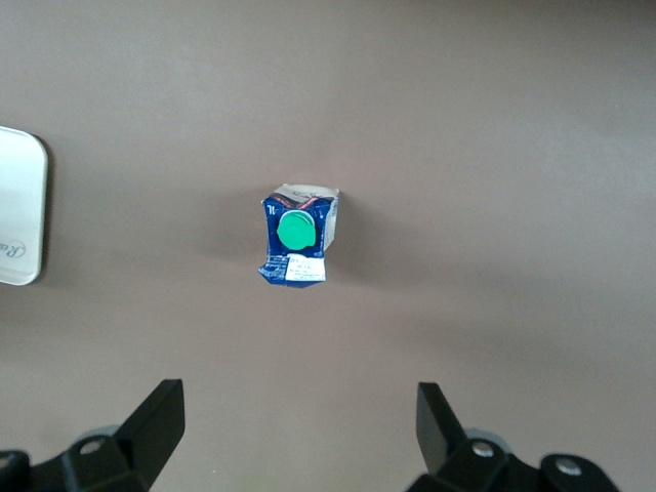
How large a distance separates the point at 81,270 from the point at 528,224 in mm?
629

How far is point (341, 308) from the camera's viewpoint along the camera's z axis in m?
0.562

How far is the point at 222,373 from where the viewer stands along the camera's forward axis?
0.596 meters

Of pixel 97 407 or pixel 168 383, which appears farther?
pixel 97 407

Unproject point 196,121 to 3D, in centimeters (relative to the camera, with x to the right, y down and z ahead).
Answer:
(-17.6, -16.5, 51.8)

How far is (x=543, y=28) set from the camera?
1.548 ft

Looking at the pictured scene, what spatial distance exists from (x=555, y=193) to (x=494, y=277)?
0.438 ft

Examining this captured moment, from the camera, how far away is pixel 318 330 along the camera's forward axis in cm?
57.2

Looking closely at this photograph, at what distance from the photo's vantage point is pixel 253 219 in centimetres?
54.2

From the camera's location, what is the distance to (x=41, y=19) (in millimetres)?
501

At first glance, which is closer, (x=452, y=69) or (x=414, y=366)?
(x=452, y=69)

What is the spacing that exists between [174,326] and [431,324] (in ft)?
1.223

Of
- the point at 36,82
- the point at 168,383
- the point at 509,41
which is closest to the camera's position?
the point at 168,383

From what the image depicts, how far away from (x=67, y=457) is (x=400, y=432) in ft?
1.882

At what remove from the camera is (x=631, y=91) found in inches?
18.97

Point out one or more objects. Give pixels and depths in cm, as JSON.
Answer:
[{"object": "tray", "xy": [21, 209], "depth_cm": 54.5}, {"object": "milk", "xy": [297, 238], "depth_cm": 34.1}]

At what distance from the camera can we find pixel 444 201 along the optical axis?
0.523m

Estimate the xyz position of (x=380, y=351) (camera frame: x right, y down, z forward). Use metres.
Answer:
(0.072, 0.149, 0.573)
